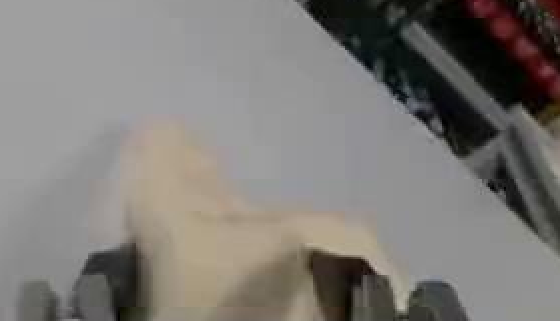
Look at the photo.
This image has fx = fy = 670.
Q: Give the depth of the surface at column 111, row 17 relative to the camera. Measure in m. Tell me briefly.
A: Close to 0.312 m.
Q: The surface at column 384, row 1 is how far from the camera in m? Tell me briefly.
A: I'd estimate 1.315 m.
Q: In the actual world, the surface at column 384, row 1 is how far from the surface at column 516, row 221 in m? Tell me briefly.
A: Around 0.708 m, point to point.
